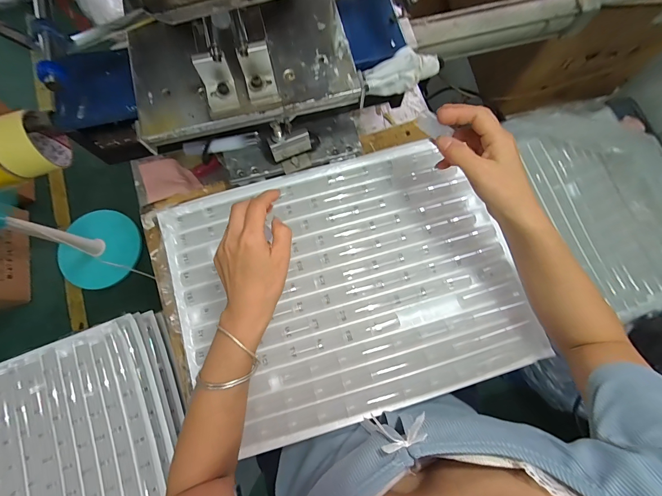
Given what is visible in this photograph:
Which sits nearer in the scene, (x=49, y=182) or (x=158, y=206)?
(x=158, y=206)

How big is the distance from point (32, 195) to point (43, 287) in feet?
1.120

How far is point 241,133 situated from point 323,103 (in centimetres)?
14.6

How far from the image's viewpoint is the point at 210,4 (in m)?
0.280

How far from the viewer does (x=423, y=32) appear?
0.426 meters

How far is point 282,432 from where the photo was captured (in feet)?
1.282

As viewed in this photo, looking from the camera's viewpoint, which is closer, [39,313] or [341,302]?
[341,302]

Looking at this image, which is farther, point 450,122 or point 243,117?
point 243,117

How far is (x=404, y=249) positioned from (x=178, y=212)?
0.320m

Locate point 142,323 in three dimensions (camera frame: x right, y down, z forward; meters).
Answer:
(-0.357, 0.143, 0.594)

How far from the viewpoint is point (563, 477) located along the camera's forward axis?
0.622 ft

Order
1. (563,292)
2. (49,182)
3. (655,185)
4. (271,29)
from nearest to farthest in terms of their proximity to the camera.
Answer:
(563,292) → (271,29) → (655,185) → (49,182)

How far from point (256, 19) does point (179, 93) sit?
12.3 centimetres

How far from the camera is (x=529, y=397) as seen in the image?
2.877ft

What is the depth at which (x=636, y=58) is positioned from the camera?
739 mm

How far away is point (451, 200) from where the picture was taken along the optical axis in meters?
0.458

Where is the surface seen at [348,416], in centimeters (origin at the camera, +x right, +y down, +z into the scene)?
(2.2, 21.3, 39.5)

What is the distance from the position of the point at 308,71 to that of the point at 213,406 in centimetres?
37.0

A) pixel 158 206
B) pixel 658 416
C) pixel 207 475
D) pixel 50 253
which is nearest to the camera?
pixel 658 416

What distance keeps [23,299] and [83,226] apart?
319 mm

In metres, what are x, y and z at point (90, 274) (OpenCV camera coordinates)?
(-0.825, 0.092, 1.075)

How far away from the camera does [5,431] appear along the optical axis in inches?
19.46

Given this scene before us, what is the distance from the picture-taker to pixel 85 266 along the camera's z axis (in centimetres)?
107.0
